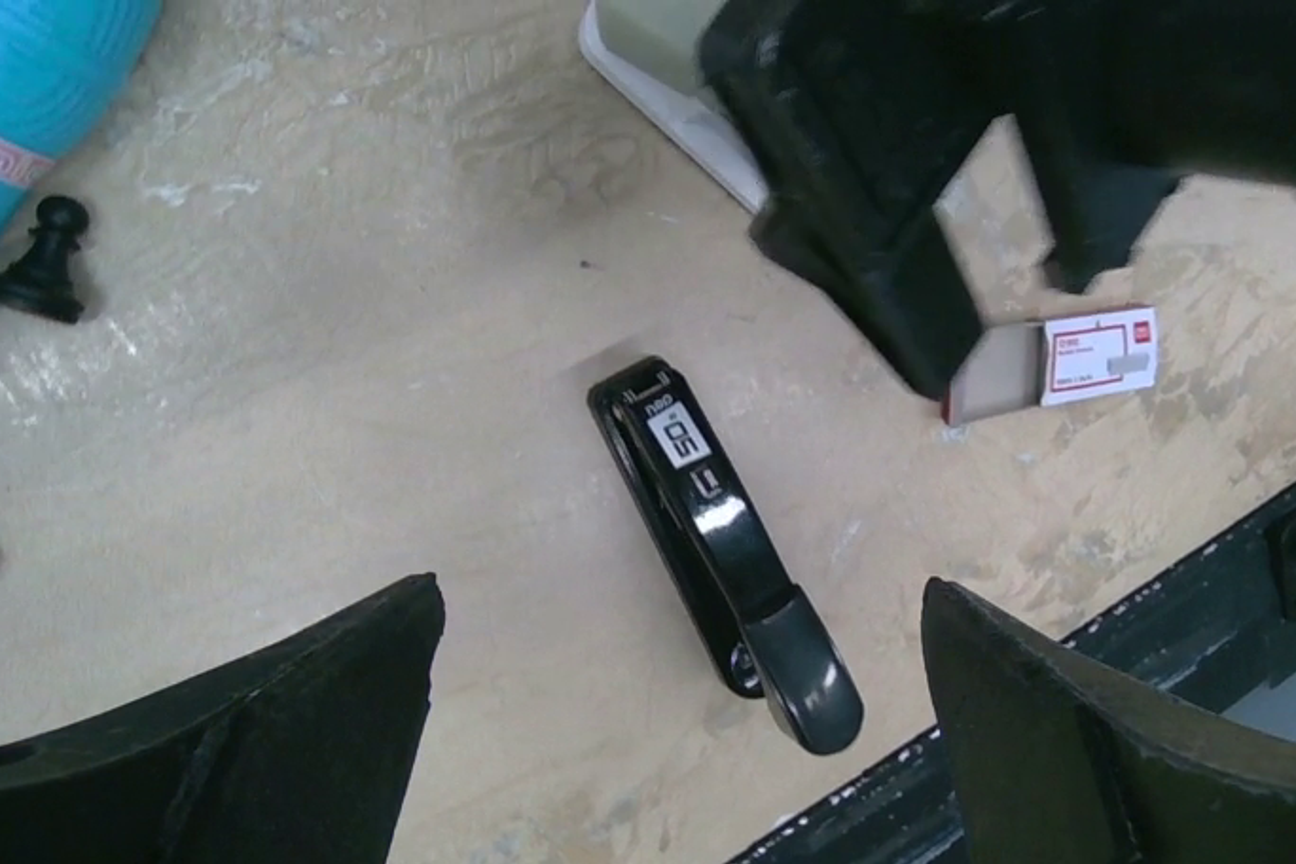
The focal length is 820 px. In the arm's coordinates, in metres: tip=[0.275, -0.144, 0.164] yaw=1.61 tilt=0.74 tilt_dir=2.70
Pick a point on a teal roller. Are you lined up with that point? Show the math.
Teal roller: at (4, 114)
Going straight down, the gripper lands at: (529, 448)
Error right in the image ≈ -0.121 m
Error up in the image ≈ 0.093 m
Image right, in the arm's axes = (cos(yaw), sin(yaw)) = (cos(1.61), sin(1.61)) = (-0.039, 0.999)
Image up, in the arm's axes = (-sin(yaw), cos(yaw)) = (-0.999, -0.039)
Move = error right · image right + error up · image up = -0.121 · (-0.039, 0.999) + 0.093 · (-0.999, -0.039) = (-0.088, -0.125) m
Goal = tip + move = (0.275, -0.144) + (-0.088, -0.125) = (0.187, -0.269) m
Length of the move = √((-0.088)² + (-0.125)²) = 0.153 m
Lined up (within 0.02 m)? 0.153 ≥ 0.02, so no
